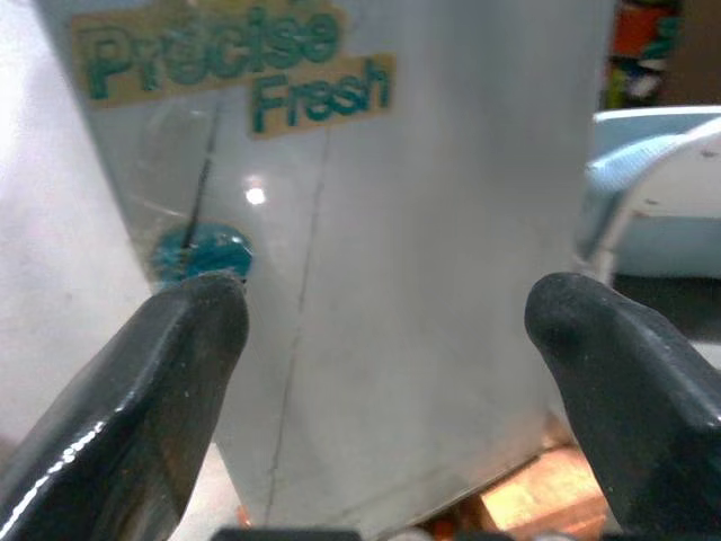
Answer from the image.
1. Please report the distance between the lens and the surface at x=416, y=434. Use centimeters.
about 59.4 centimeters
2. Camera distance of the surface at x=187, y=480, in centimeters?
about 7.5 centimeters
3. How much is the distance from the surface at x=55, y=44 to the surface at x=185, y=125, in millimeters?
about 81 millimeters
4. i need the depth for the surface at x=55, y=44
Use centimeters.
about 26.7 centimeters
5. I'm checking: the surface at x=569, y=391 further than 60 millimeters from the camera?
yes
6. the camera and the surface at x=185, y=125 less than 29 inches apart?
yes
